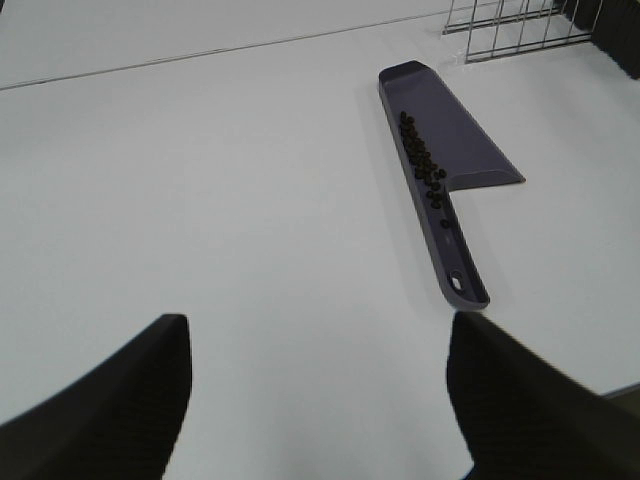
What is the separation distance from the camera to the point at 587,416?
0.075 metres

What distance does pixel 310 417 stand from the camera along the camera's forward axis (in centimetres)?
36.0

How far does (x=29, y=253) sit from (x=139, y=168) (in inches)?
5.34

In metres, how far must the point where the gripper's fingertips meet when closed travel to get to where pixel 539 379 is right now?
0.052

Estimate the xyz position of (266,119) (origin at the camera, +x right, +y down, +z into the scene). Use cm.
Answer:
(-6.1, -11.7, 58.4)

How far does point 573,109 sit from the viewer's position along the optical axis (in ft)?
1.881

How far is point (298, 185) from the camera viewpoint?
0.512 metres

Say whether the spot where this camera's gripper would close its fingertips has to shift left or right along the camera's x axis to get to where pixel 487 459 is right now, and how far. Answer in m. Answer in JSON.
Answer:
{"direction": "right", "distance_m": 0.034}

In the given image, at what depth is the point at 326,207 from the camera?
49.2 centimetres

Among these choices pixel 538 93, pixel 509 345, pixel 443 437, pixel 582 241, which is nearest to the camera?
pixel 509 345

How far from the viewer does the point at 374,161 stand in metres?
0.532

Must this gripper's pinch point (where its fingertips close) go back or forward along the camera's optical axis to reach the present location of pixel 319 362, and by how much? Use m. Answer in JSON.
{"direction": "forward", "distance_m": 0.266}

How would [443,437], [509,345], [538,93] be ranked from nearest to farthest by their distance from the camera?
[509,345] < [443,437] < [538,93]

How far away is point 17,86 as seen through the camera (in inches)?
25.50

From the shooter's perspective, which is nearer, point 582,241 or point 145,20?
point 582,241

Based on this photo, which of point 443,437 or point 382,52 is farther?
point 382,52

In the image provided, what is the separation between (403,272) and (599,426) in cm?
36.9

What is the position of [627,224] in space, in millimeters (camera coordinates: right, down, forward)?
(288, 6, 464)

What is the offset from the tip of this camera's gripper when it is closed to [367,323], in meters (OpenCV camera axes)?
(0.041, 0.055, 0.286)

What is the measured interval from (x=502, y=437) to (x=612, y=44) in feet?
2.170

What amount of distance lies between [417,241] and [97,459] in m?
0.408

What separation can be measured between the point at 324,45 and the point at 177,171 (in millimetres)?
290

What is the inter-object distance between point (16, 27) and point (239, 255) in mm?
572

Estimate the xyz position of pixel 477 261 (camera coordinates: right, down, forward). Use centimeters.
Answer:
(14.2, 3.9, 44.2)

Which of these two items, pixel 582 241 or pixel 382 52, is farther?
pixel 382 52

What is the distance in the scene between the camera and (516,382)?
8.7cm

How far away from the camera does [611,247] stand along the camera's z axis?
0.448 metres
